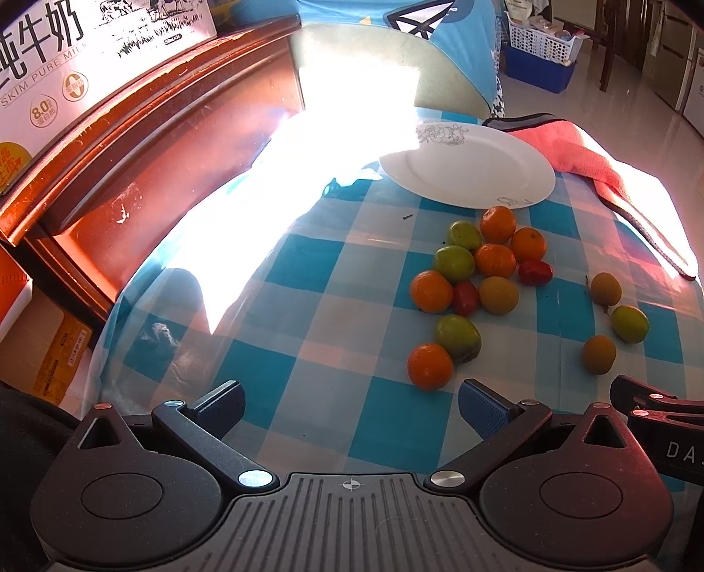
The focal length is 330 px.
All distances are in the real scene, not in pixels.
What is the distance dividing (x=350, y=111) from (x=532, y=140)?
11.14 inches

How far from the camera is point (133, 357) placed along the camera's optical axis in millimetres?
250

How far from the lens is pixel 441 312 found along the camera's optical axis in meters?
0.238

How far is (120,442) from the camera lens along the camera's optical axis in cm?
6.3

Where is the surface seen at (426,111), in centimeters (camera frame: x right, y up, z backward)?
(11.2, 29.7, -43.4)

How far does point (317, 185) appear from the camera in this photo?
34.6cm

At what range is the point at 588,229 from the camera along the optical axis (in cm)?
27.1

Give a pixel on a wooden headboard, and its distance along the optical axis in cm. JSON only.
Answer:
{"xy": [132, 145], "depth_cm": 22.5}

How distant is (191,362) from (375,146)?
0.326 m

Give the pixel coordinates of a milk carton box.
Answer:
(53, 57)

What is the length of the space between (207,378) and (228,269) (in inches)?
4.24

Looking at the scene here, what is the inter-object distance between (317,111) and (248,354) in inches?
16.94

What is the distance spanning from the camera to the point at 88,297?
0.806 ft

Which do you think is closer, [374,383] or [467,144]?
[374,383]

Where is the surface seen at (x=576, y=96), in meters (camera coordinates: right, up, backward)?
(1.245, 1.163, -1.237)

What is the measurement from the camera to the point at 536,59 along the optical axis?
1154mm

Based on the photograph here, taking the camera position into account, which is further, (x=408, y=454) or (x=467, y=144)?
(x=467, y=144)

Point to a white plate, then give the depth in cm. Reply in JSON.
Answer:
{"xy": [467, 170], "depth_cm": 33.6}

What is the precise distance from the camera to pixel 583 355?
192mm

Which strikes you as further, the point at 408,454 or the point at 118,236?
the point at 118,236
